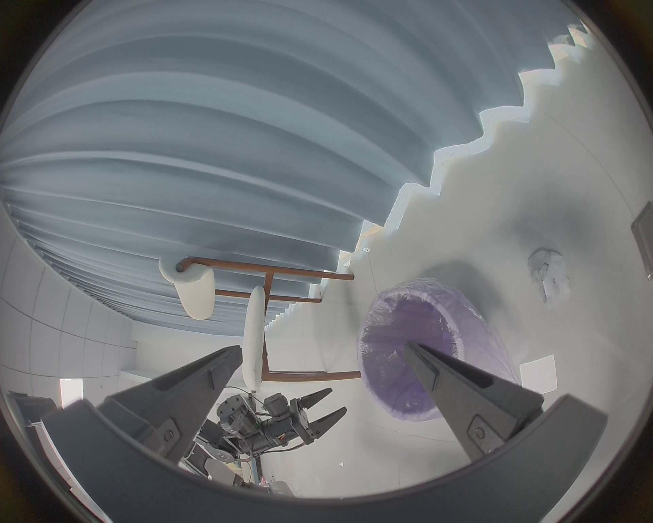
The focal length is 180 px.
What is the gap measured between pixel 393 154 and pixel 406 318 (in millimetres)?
398

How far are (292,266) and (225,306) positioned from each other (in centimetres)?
115.0

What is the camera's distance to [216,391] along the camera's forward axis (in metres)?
0.067

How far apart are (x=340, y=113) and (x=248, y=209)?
41.9 centimetres

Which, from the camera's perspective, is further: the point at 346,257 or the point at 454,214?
the point at 346,257

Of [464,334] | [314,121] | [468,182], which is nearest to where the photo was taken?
[464,334]

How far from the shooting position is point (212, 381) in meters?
0.063

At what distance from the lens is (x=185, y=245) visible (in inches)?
25.01

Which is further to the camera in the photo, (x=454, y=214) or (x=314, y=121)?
(x=454, y=214)

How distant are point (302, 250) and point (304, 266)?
3.07 inches

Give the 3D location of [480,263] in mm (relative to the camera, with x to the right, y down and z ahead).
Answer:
(386, 3, 355)

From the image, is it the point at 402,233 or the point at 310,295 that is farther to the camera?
the point at 310,295

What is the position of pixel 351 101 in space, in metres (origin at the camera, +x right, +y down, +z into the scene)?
(0.057, -0.370, 0.317)

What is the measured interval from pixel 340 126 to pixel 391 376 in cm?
53.5

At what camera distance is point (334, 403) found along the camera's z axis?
76.3cm

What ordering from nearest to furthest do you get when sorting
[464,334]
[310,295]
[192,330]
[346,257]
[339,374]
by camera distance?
[464,334] < [339,374] < [346,257] < [310,295] < [192,330]

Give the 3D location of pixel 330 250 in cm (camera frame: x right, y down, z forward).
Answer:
(1.8, -6.2, 87.2)

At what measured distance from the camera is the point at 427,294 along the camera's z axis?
0.252 meters

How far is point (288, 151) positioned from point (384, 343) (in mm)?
533

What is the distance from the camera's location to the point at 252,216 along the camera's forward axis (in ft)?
1.913

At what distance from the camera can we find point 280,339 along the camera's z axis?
1.692m

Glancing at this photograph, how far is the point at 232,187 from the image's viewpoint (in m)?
0.521

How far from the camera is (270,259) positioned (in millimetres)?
779
